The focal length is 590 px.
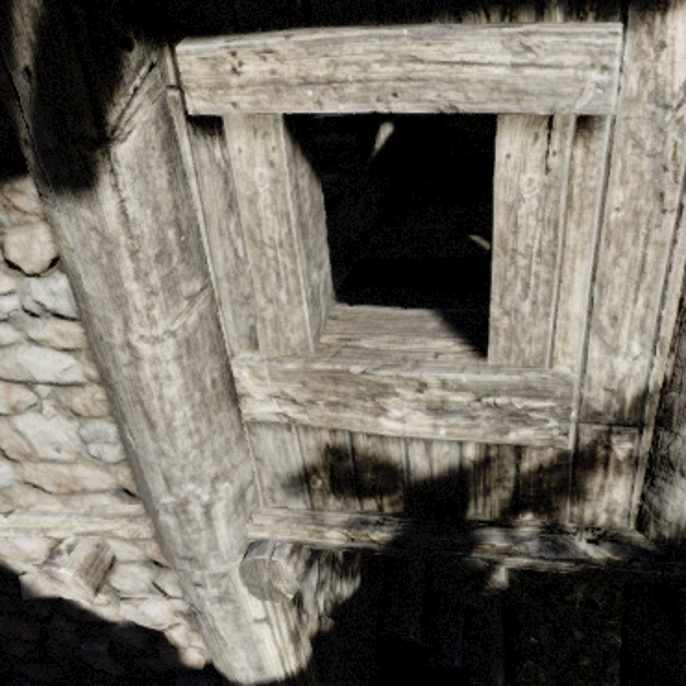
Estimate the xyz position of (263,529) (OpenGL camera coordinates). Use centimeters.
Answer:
(-38, -89, -300)

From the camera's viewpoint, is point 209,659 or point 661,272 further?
point 209,659

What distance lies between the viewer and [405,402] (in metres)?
2.39

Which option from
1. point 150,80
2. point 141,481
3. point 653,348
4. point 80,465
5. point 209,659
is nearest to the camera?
point 150,80

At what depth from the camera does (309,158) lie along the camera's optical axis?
2.28m

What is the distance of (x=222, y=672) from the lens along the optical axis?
3.54m

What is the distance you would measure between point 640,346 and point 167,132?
186 cm

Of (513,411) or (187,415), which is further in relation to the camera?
(187,415)

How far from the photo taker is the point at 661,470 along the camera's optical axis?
2364 millimetres

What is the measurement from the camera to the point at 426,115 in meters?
6.27

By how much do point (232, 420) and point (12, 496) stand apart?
4.52ft

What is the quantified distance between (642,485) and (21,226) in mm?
2719

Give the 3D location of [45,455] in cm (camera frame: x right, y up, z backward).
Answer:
(-142, -53, -302)

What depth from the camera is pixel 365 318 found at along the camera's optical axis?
2657 millimetres

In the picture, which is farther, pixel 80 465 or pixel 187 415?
pixel 80 465

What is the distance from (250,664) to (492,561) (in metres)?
1.55

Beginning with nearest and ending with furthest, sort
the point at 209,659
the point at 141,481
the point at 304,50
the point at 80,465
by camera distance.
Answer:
the point at 304,50 → the point at 141,481 → the point at 80,465 → the point at 209,659

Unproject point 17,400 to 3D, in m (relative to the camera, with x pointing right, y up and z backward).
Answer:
(-1.49, -0.25, -2.86)

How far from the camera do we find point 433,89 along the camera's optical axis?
5.62 feet

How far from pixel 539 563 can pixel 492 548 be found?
207 mm

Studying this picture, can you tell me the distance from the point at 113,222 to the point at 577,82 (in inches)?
61.2

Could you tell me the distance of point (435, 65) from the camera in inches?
65.9

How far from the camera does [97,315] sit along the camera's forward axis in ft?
7.47
